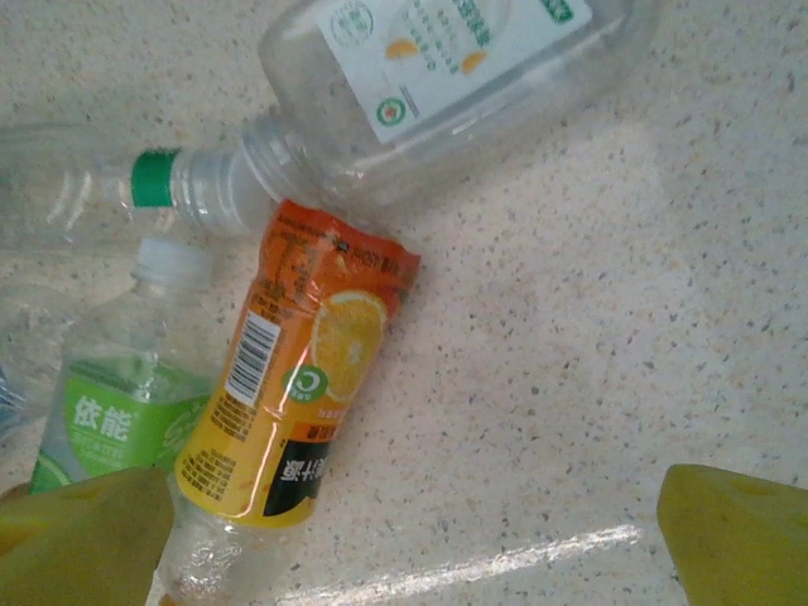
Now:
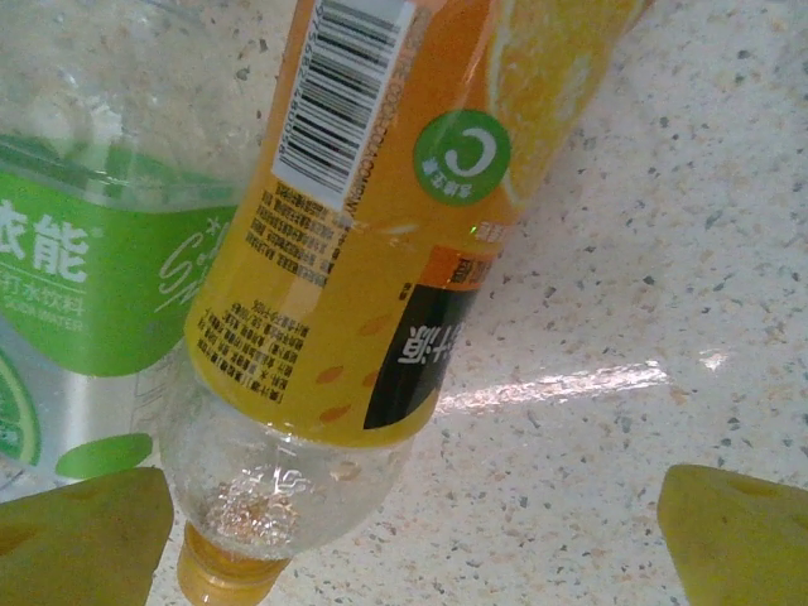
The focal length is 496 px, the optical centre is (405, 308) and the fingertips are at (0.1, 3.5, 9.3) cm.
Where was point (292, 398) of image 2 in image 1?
[226, 498]
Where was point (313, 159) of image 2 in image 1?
[241, 384]
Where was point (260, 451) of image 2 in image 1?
[209, 531]
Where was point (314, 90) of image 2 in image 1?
[243, 355]
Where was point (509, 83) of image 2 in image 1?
[321, 354]
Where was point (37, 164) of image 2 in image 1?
[112, 382]
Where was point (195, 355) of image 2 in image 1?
[179, 478]
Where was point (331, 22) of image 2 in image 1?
[250, 329]
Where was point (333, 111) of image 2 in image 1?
[250, 364]
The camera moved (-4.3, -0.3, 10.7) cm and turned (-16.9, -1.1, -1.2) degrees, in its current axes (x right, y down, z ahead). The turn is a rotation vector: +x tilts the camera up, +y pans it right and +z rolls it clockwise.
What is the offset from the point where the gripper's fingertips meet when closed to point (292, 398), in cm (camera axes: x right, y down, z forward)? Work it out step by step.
Match in image 1: (226, 498)
Lens distortion: too large to triangulate
Estimated depth ≈ 9.2 cm
Right of the camera = (x − centre x) × depth ÷ focal length = (292 − 405) × 9.2 ÷ 496 = -2.1 cm
Down from the camera = (y − centre y) × depth ÷ focal length = (398 − 308) × 9.2 ÷ 496 = 1.7 cm
From the fingertips = (right, down, depth) − fingertips = (-2.1, 1.7, 9.2) − (0.1, 3.5, 9.3) = (-2.2, -1.8, -0.1) cm
Between the fingers? maybe
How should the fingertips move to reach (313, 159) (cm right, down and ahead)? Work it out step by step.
Match in image 1: (241, 384)
Lens distortion: small
With the camera's turn undone = (241, 384) rotated by (16.9, 1.1, 1.2) degrees = (252, 233)
Parallax in y = 233 − 159 = 74 px
Pixels from centre = 233 − 308 = -75 px
Depth = (focal length × move down − pixels from centre × move ahead) ÷ parallax = (496 × (-0.3) − (-75) × 10.7) ÷ 74 = (-148.8 − (-802.5)) ÷ 74 = 653.7 ÷ 74 = 8.8 cm
Right of the camera = (x − centre x) × depth ÷ focal length = (313 − 405) × 8.8 ÷ 496 = -1.6 cm
Down from the camera = (y − centre y) × depth ÷ focal length = (159 − 308) × 8.8 ÷ 496 = -2.6 cm
From the fingertips = (right, down, depth) − fingertips = (-1.6, -2.6, 8.8) − (0.1, 3.5, 9.3) = (-1.7, -6.1, -0.5) cm
Between the fingers? no
